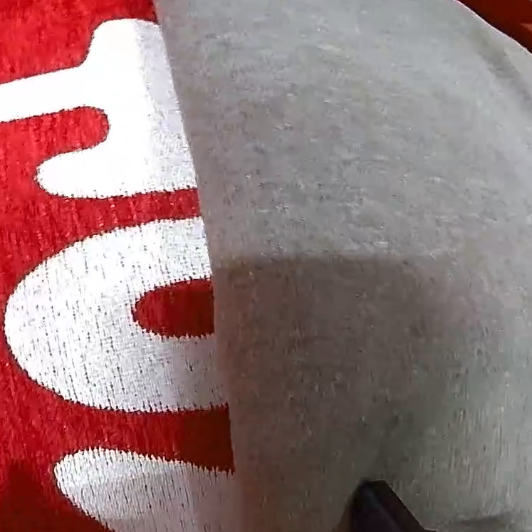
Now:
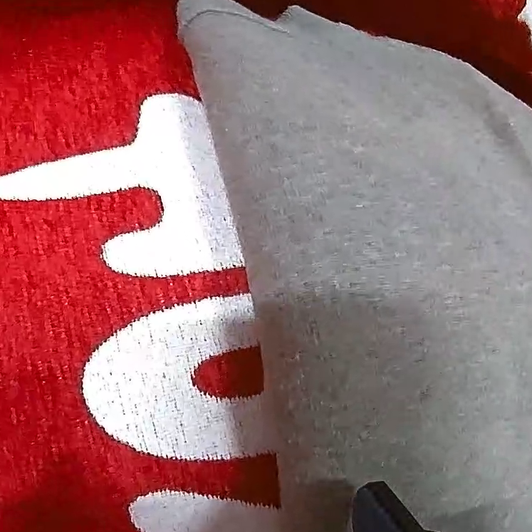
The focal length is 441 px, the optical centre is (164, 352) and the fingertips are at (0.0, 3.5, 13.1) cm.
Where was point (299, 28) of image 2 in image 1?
out of view
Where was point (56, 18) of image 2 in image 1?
out of view
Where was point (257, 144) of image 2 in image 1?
[223, 68]
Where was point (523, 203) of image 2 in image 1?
[528, 144]
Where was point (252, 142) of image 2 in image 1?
[217, 64]
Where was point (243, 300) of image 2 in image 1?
[197, 224]
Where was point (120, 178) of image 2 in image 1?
[64, 99]
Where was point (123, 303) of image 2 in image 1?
[56, 228]
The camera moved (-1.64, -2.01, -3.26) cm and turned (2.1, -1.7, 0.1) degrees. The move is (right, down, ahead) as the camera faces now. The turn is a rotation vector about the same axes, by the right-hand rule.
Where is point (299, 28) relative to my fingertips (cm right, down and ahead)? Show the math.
In image 1: out of view, so can't triangulate
Estimated depth ≈ 19.6 cm
Right of the camera ≈ 7.9 cm
Down from the camera ≈ -18.9 cm
Offset = (right, down, depth) − fingertips = (7.9, -18.9, 19.6) − (0.0, 3.5, 13.1) = (7.9, -22.4, 6.5) cm
Between the fingers? no
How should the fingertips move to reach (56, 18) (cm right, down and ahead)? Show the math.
In image 1: out of view, so can't triangulate
Estimated depth ≈ 19.5 cm
Right of the camera ≈ -6.2 cm
Down from the camera ≈ -19.3 cm
Offset = (right, down, depth) − fingertips = (-6.2, -19.3, 19.5) − (0.0, 3.5, 13.1) = (-6.2, -22.8, 6.4) cm
Between the fingers? no
